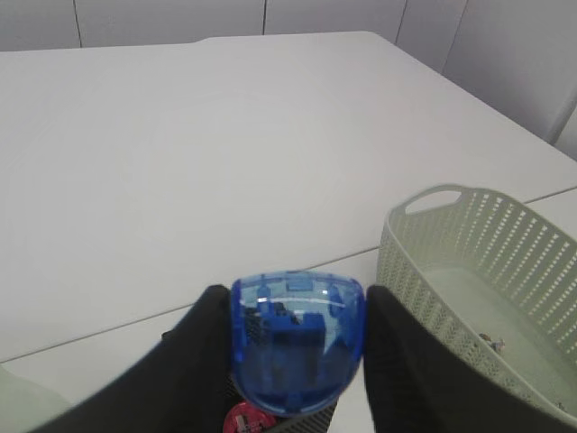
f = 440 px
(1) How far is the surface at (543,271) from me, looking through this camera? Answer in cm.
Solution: 40.2 cm
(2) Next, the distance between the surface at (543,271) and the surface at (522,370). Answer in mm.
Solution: 88 mm
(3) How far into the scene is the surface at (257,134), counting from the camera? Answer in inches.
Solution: 24.7 in
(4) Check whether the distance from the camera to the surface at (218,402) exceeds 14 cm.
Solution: Nope
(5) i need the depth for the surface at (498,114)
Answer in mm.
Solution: 779 mm
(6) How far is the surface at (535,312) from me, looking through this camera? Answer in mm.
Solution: 410 mm
